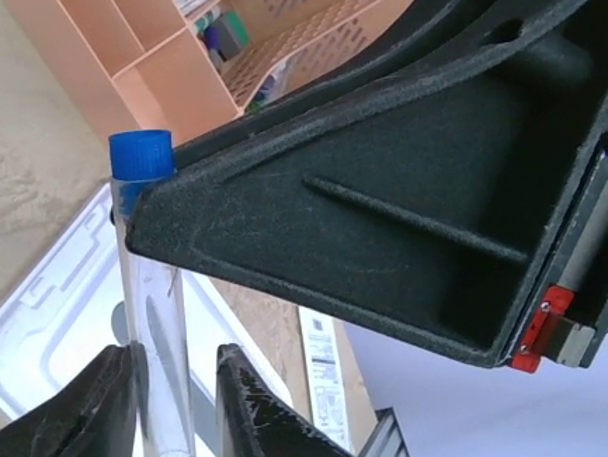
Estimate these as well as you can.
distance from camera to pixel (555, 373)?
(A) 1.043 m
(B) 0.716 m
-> (B)
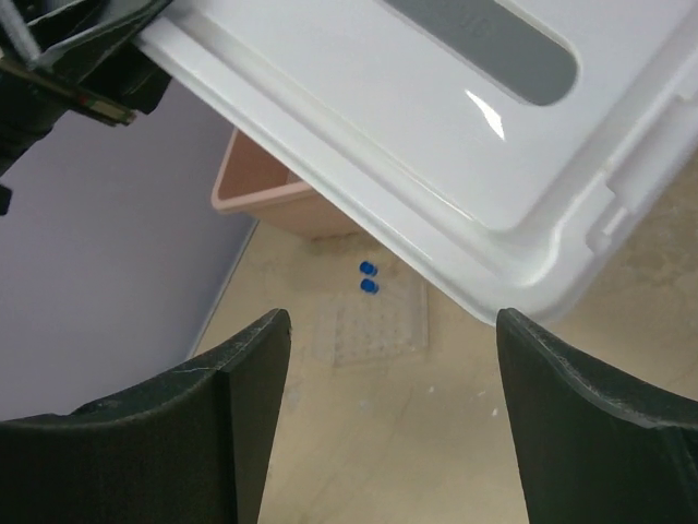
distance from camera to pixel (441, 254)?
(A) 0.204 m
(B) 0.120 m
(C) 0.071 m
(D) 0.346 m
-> (A)
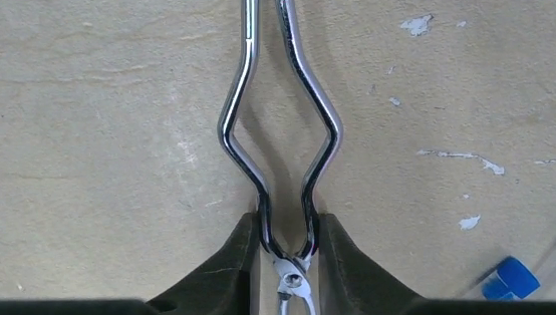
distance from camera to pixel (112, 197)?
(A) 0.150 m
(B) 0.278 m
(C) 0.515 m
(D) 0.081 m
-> (A)
